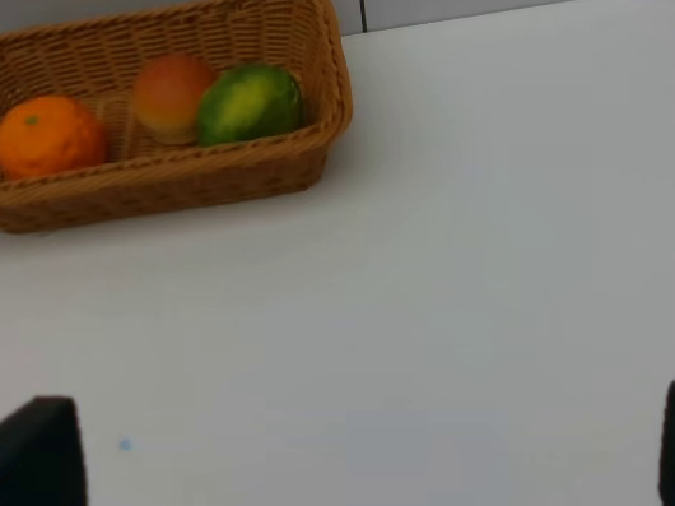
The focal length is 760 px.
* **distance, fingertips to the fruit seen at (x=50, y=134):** 0.445 m
